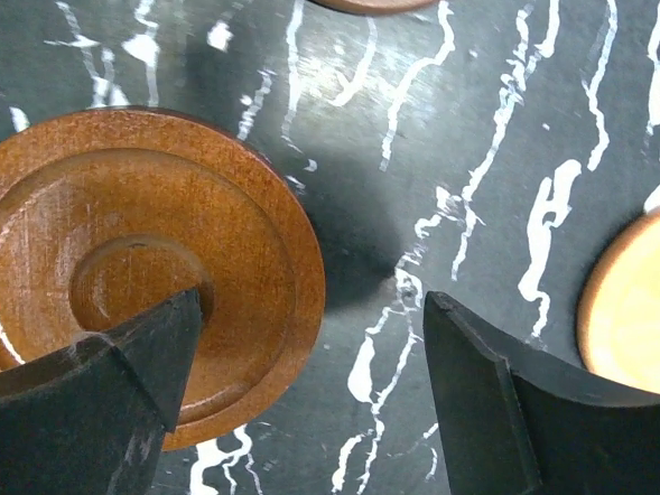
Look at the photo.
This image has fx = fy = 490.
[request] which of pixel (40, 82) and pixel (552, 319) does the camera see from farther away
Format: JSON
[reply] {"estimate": "pixel (552, 319)"}
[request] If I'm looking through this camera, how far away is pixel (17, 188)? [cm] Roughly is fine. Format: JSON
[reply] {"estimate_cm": 12}
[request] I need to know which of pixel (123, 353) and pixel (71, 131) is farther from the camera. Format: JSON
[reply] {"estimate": "pixel (71, 131)"}
